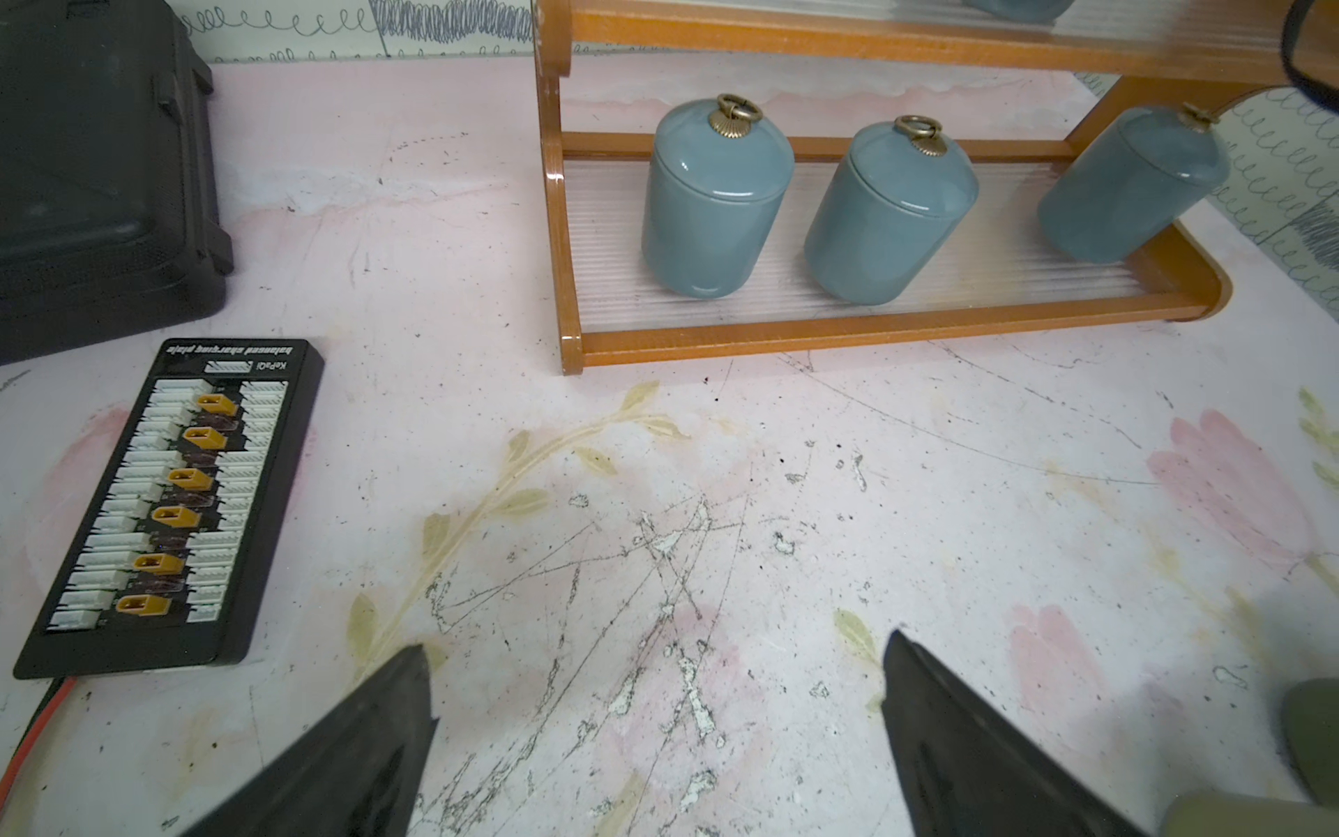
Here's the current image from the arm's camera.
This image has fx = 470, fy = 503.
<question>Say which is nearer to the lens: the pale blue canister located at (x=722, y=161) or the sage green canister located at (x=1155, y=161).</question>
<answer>Between the sage green canister located at (x=1155, y=161) and the pale blue canister located at (x=722, y=161), the nearer to the camera turns out to be the pale blue canister.</answer>
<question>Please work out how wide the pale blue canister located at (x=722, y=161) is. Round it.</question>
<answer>Edge to edge, the pale blue canister located at (x=722, y=161) spans 7 cm.</answer>
